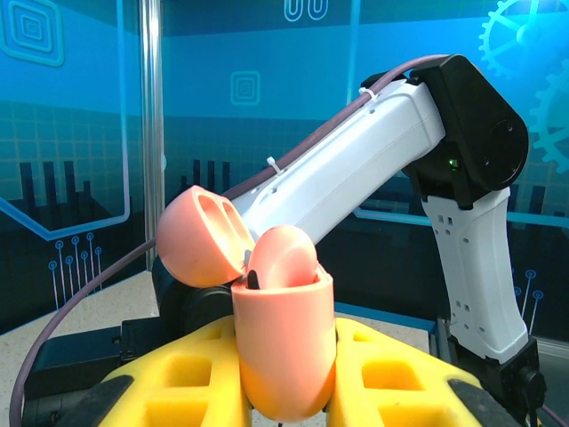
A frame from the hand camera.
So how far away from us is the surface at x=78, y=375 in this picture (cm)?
19.8 centimeters
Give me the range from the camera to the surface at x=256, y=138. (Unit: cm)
81.5 centimeters
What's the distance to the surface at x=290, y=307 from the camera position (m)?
0.062 meters
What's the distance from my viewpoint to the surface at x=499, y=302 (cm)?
34.7 centimeters
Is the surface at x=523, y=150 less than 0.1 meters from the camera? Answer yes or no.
No
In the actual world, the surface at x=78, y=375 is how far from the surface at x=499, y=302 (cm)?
36.8 centimeters
